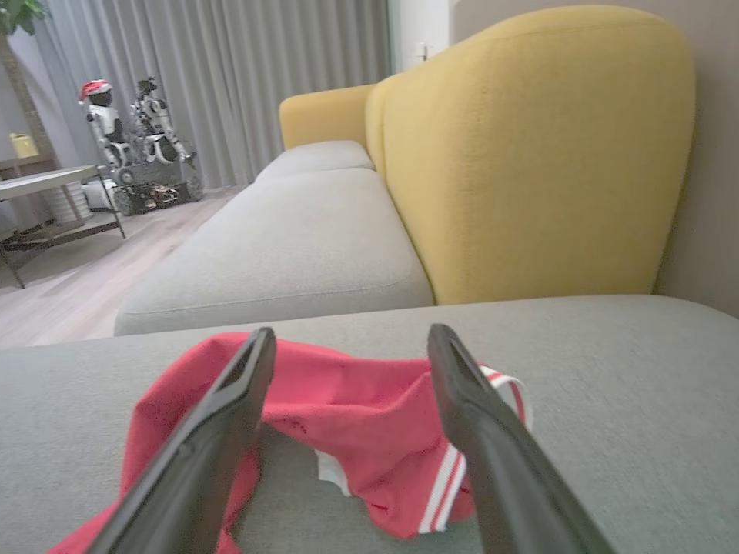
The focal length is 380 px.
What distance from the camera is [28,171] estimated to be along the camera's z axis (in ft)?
8.134

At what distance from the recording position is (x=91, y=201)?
320.6 cm

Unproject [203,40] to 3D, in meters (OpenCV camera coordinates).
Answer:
(-1.427, -2.034, 3.292)

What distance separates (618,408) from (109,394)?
1.442 ft

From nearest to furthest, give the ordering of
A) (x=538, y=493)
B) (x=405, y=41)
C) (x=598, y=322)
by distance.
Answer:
(x=538, y=493) < (x=598, y=322) < (x=405, y=41)

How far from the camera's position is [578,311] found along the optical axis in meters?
0.434

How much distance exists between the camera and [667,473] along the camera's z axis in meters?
0.232

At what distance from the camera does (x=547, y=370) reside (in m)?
0.330

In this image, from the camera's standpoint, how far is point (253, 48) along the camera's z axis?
3.346m

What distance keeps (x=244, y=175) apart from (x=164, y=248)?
72.96 inches

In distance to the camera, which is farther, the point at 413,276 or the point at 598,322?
the point at 413,276

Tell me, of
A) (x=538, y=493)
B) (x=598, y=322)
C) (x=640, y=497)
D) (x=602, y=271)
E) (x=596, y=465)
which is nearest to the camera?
(x=538, y=493)

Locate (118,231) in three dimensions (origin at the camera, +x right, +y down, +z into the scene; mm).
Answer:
(-1768, -326, 2584)

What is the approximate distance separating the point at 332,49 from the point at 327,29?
0.153m

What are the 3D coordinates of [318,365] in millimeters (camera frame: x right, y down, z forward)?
(-27, 48, 198)

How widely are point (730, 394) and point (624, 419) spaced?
0.098 metres

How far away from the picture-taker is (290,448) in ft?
0.864

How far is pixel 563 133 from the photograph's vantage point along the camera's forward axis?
47.7 centimetres

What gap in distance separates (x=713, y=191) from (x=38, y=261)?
9.514 ft

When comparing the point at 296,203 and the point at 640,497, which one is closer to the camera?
the point at 640,497

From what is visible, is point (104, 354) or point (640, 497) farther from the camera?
point (104, 354)

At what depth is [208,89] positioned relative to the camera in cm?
343.4

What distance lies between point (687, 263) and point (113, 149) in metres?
3.892
